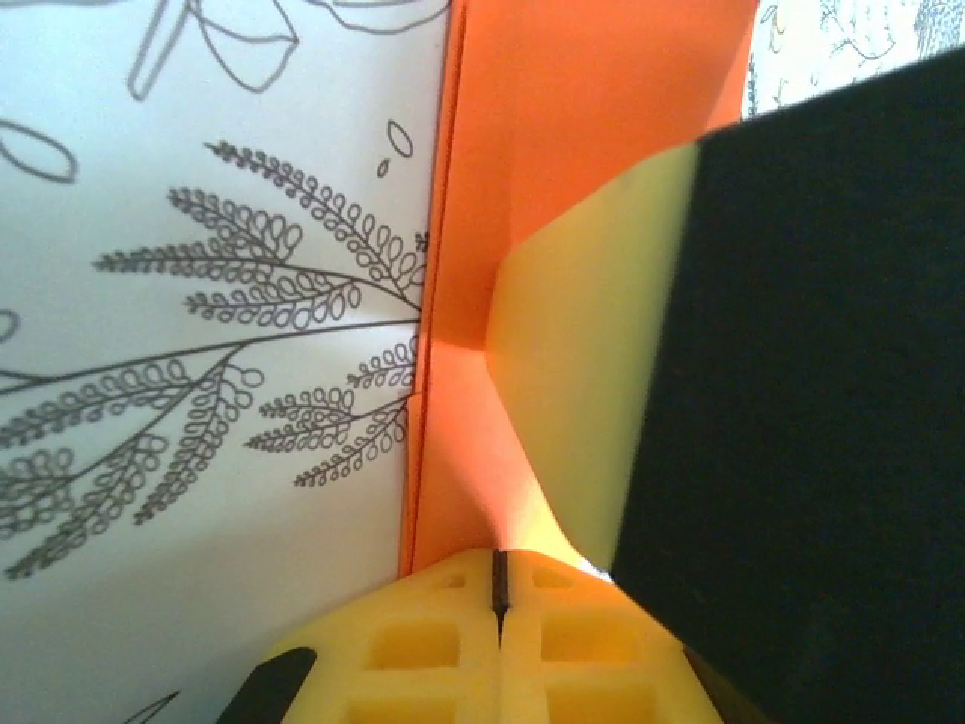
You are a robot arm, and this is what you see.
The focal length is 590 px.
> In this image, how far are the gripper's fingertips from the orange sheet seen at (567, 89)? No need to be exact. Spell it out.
Seven centimetres.
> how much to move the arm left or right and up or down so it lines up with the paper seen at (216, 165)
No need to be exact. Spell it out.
Three centimetres to the left, six centimetres up.
